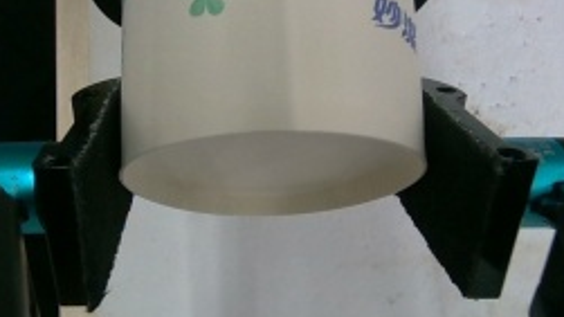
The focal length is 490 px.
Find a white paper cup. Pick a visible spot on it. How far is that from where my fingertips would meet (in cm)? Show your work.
Where the fingertips would meet: pixel (262, 167), depth: about 11.2 cm
White paper cup: pixel (273, 106), depth: about 6.9 cm
Forward = object depth - fingertip depth = 6.9 - 11.2 = -4.3 cm
Right of the fingertips: about -0.2 cm
Down from the fingertips: about -1.1 cm
Total distance = sqrt(forward^2 + right^2 + down^2) = sqrt((-4.3)^2 + (-0.2)^2 + (-1.1)^2) = 4.4 cm
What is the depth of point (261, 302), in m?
0.200
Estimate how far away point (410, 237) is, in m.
0.210
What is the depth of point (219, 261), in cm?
20.4
